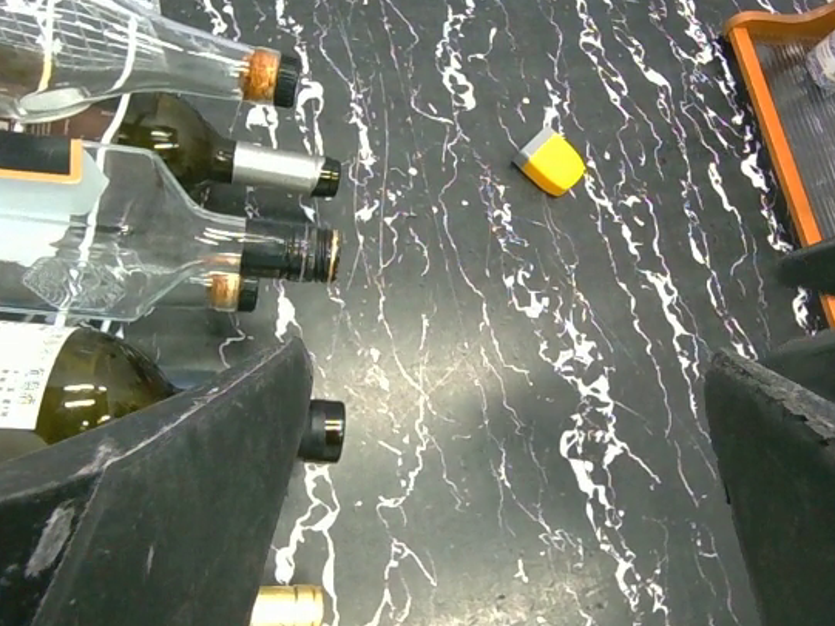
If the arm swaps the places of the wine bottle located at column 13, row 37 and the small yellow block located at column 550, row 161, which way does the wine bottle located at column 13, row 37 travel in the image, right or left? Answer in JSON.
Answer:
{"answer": "right"}
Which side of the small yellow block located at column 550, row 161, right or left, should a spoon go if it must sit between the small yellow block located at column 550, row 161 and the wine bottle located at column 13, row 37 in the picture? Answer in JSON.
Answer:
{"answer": "left"}
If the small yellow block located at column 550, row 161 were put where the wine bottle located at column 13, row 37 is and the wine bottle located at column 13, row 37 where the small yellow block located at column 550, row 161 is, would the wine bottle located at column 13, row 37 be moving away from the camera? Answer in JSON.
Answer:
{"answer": "yes"}
